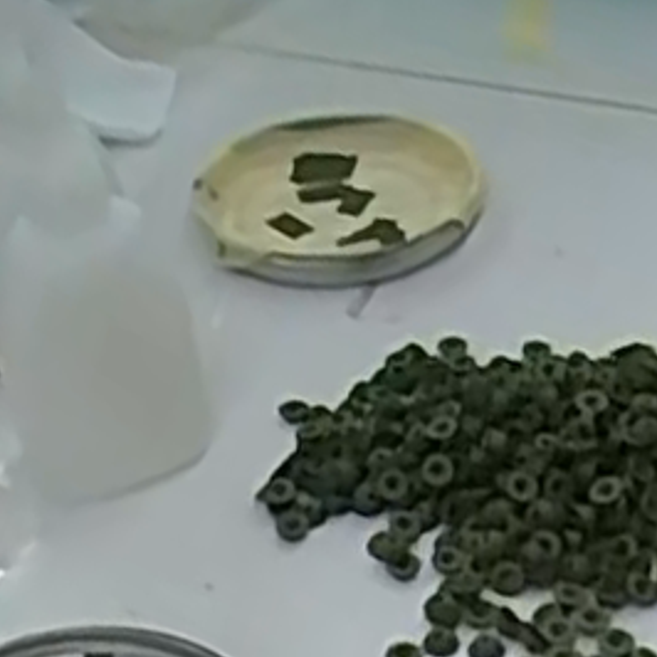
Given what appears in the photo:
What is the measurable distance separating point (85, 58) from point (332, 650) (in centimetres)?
26.5

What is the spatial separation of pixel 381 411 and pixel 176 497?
53mm

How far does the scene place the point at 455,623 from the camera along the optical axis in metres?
0.32

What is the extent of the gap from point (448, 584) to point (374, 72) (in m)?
0.26

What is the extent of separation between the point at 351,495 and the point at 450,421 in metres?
0.03

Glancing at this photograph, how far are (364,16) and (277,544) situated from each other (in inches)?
10.70

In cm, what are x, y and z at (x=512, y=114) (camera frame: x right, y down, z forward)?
(5.9, -6.8, 51.5)

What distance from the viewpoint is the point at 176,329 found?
0.35 m

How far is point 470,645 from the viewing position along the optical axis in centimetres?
32.1

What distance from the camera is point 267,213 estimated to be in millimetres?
468

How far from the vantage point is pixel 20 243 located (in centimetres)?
34.6

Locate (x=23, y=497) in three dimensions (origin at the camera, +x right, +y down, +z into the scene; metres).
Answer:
(-0.069, 0.038, 0.363)

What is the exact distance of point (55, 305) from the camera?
1.145 feet

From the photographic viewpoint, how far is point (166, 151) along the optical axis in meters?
0.51

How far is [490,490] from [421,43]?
24.3 cm

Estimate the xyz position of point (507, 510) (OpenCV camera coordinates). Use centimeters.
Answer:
(3.8, 3.9, 34.1)

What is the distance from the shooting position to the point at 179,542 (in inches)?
13.90

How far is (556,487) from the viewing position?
342mm
